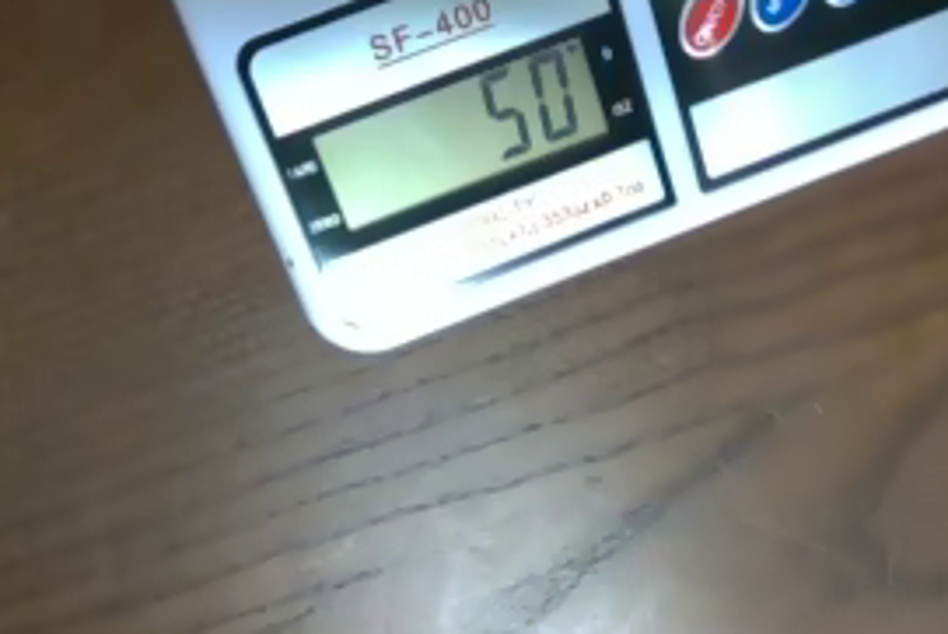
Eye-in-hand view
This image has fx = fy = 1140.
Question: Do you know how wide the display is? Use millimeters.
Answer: 18 mm.

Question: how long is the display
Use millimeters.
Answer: 52 mm.

